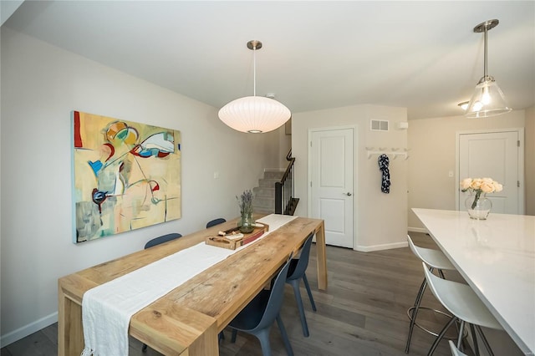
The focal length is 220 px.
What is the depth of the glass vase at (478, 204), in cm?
200.8
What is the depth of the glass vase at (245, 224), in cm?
193.0
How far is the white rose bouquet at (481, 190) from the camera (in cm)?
194.8
